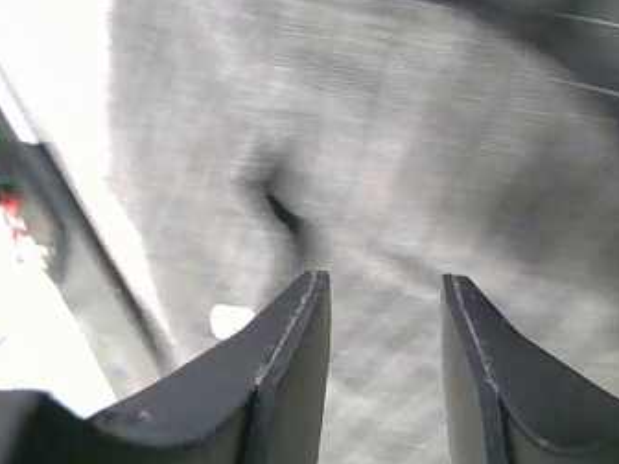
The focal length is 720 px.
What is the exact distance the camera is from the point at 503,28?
140 millimetres

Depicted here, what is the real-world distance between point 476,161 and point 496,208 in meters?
0.012

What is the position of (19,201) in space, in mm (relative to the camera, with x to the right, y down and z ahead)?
(-208, -23, 548)

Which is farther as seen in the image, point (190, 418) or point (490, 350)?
point (490, 350)

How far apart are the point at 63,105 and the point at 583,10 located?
1.193ft

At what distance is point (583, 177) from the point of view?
139 mm

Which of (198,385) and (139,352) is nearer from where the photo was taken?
(198,385)

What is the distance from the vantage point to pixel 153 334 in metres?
0.438

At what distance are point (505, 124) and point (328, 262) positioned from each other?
0.269 feet

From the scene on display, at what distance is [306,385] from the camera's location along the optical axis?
4.47 inches

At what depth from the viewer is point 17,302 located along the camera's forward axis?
2.302 feet

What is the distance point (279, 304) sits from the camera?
12.2 cm

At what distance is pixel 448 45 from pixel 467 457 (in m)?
0.086

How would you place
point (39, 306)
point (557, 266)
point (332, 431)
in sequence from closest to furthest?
point (557, 266)
point (332, 431)
point (39, 306)

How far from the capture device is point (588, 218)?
0.466 ft

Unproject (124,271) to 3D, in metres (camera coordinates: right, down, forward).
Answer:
(-0.108, 0.023, 0.443)

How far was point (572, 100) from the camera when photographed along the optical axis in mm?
135

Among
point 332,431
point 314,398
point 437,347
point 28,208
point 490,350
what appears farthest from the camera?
point 28,208

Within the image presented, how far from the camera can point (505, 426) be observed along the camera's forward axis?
0.071m

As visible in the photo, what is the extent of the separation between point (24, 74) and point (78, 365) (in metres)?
0.237

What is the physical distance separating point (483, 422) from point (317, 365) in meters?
0.052

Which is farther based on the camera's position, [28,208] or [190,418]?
[28,208]

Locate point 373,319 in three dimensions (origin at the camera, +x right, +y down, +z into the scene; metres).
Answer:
(0.019, 0.025, 0.210)
